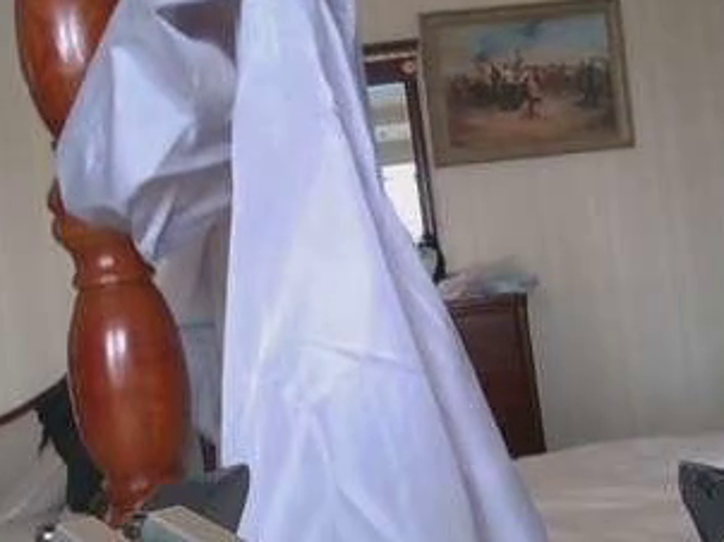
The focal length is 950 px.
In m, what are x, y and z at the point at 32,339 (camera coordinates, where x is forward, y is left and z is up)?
(3.720, 1.268, -0.264)

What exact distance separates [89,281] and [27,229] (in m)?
3.273

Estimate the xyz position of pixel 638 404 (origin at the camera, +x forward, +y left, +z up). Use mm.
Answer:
(3746, -1118, -537)

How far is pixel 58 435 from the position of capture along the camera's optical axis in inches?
119.38

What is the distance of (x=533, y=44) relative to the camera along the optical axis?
147.23 inches

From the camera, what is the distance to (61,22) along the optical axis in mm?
627

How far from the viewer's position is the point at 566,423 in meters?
3.742

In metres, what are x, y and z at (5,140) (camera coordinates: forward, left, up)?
(3.726, 1.373, 0.506)

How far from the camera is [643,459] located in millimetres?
1641

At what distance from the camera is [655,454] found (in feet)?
5.474

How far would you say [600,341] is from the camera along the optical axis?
3.747m

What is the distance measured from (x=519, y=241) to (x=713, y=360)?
0.932m

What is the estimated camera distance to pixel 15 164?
3.726 m

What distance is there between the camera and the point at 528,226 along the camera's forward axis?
374.7cm

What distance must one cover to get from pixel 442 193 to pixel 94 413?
315.9 centimetres
